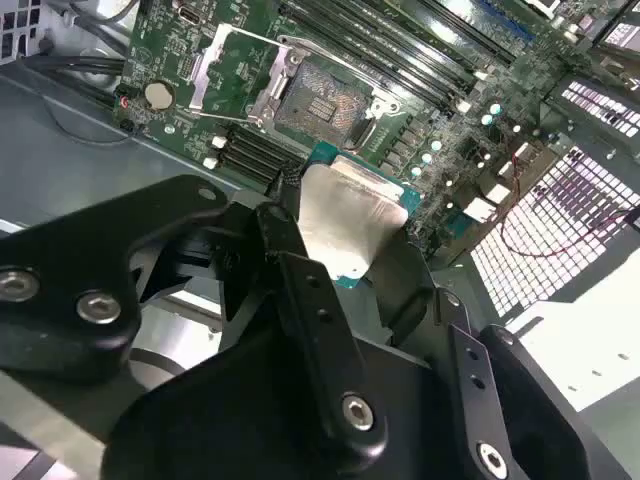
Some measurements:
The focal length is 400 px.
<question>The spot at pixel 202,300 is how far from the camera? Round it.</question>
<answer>About 22 cm from the camera.</answer>
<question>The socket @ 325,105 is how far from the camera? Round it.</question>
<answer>About 30 cm from the camera.</answer>
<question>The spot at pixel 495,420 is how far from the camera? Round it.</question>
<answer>About 8 cm from the camera.</answer>
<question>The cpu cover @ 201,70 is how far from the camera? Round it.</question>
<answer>About 24 cm from the camera.</answer>
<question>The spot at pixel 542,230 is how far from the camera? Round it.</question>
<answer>About 27 cm from the camera.</answer>
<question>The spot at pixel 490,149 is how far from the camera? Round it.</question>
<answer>About 32 cm from the camera.</answer>
